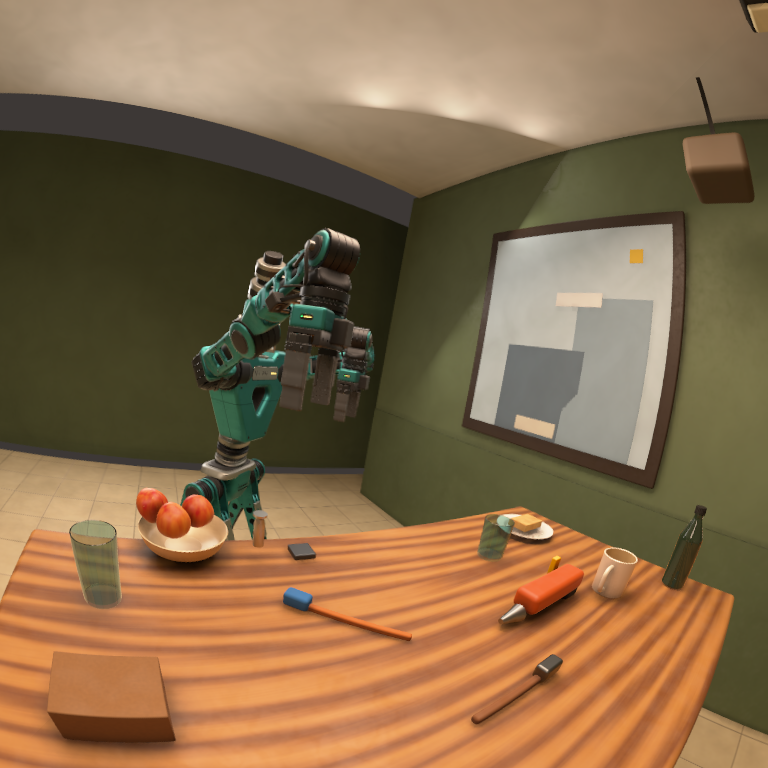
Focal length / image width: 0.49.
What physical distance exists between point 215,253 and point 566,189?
9.798 ft

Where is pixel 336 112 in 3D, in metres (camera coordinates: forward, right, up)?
(2.052, -0.323, 1.845)

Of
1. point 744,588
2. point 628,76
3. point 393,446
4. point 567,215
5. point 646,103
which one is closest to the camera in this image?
point 744,588

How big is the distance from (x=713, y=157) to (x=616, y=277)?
3.057 feet

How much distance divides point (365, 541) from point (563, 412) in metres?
1.485

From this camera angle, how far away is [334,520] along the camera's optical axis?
2.794 meters

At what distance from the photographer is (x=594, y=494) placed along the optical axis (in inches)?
65.17

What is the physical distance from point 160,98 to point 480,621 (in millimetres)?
3297

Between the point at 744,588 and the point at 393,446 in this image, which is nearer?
the point at 744,588

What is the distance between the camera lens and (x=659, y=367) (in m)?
1.434

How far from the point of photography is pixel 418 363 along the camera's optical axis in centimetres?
304.8

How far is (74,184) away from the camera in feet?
7.265

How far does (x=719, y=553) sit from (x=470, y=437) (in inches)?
68.13

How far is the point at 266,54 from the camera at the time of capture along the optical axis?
4.768 feet

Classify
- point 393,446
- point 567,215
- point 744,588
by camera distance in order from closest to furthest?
point 744,588 < point 567,215 < point 393,446

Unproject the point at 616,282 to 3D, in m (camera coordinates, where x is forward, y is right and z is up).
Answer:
(1.653, 1.227, 0.536)

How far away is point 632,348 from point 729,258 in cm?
70.4

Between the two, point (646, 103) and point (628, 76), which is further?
point (646, 103)

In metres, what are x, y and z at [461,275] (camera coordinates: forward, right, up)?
(2.724, 0.592, 0.829)

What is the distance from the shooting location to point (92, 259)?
8.148ft

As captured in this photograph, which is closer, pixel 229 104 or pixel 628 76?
pixel 628 76

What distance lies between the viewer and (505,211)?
7.833ft

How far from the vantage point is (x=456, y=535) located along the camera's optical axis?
0.926 metres
